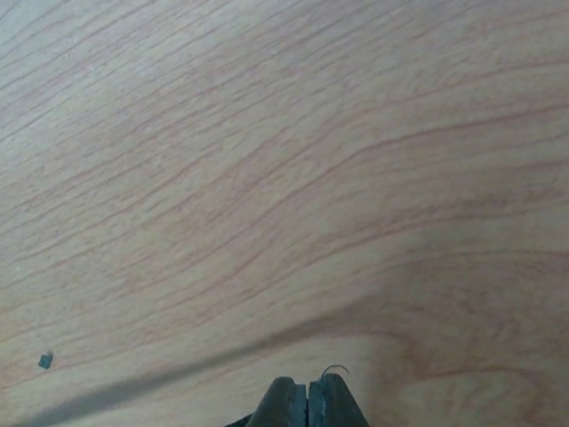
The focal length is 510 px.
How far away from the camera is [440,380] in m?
0.111

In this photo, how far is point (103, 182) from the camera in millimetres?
170

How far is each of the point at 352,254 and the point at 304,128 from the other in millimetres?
37

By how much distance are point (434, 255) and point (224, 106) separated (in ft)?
0.248

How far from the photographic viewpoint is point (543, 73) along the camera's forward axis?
0.364ft

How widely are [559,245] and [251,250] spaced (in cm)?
7.5

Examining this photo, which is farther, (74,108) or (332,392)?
(74,108)

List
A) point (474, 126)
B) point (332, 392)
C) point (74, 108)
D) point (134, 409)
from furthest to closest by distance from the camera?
1. point (74, 108)
2. point (134, 409)
3. point (474, 126)
4. point (332, 392)

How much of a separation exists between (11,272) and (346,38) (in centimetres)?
14.3

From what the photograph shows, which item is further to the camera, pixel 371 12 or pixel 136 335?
pixel 136 335

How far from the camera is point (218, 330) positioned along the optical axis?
0.140 meters

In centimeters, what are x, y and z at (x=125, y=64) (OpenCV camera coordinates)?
(-5.4, -5.0, 17.5)

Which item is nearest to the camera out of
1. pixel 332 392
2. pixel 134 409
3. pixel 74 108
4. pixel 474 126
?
pixel 332 392

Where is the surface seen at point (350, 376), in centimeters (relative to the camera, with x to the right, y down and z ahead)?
(1.6, 3.9, 12.1)

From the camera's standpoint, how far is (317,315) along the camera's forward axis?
0.418 ft

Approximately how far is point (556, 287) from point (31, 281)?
164 mm

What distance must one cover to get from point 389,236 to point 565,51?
0.056 meters

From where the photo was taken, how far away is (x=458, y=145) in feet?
0.385

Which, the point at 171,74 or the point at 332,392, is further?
the point at 171,74

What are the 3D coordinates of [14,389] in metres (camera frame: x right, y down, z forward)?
(-0.092, 0.060, 0.175)

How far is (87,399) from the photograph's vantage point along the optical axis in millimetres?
159

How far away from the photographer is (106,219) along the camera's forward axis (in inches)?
6.59

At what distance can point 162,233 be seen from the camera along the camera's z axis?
0.509ft
